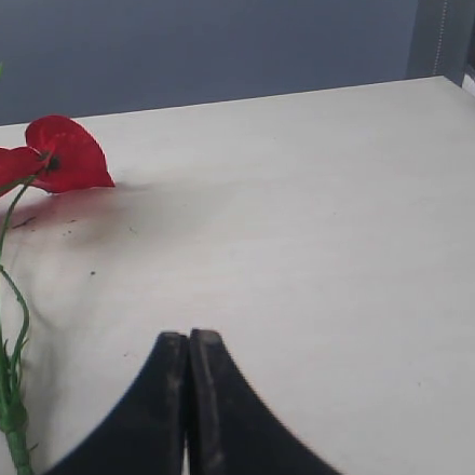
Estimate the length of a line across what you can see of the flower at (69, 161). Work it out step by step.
Physical size ≈ 7.5 cm
Edge pixels: (63, 117), (74, 189)
Size in pixels = √((74 − 63)² + (189 − 117)²) = 73 px
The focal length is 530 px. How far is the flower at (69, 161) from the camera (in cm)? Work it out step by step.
Distance = focal length × physical size ÷ size in pixels = 530 × 7.5 ÷ 73 = 54.5 cm
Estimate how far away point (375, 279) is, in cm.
41.0
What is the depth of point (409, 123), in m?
0.621
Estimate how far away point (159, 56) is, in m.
0.919
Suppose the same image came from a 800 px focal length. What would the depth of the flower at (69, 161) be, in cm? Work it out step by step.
Distance = focal length × physical size ÷ size in pixels = 800 × 7.5 ÷ 73 = 82.2 cm
